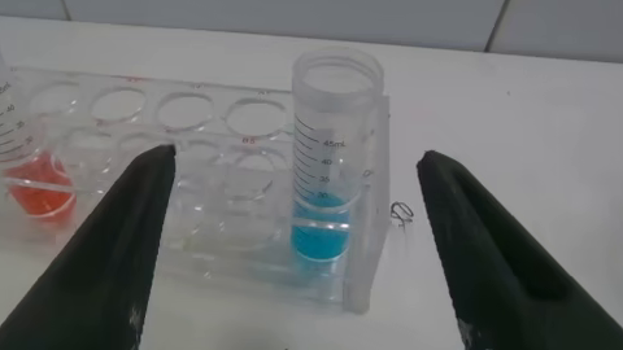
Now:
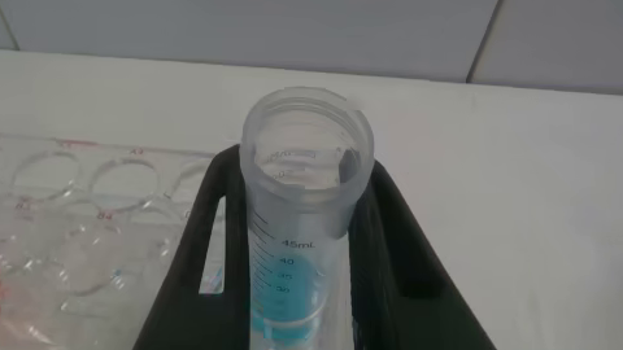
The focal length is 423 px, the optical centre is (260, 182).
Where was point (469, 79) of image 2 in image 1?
[487, 49]
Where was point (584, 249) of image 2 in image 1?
[588, 191]
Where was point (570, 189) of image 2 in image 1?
[578, 142]
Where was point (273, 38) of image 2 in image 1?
[305, 8]
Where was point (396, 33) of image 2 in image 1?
[419, 2]
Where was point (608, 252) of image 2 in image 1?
[609, 194]
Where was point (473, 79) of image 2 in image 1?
[491, 49]
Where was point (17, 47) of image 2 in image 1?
[71, 18]
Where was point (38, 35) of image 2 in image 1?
[91, 6]
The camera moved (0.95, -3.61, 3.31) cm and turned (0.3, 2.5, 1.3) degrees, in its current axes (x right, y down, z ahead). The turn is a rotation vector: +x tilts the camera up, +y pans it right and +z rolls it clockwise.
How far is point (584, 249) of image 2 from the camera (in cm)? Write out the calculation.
Match in image 1: (588, 191)
Lens distortion: small
Without the rotation = (588, 191) rotated by (-0.3, -2.5, -1.3) degrees = (560, 186)
Parallax in y = 186 - 249 = -63 px
Pixels from centre = 186 - 182 = 4 px
Depth = (focal length * move down - pixels from centre * move ahead) / parallax = (423 * (-3.61) - 4 * 3.31) / (-63) = (-1527.03 - 13.24) / (-63) = -1540.27 / (-63) = 24.4 cm
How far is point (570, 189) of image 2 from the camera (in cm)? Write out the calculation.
Match in image 1: (578, 142)
Lens distortion: small
Without the rotation = (578, 142) rotated by (-0.3, -2.5, -1.3) degrees = (549, 139)
Parallax in y = 139 - 189 = -50 px
Pixels from centre = 139 - 182 = -43 px
Depth = (focal length * move down - pixels from centre * move ahead) / parallax = (423 * (-3.61) - (-43) * 3.31) / (-50) = (-1527.03 - (-142.33)) / (-50) = -1384.7 / (-50) = 27.7 cm
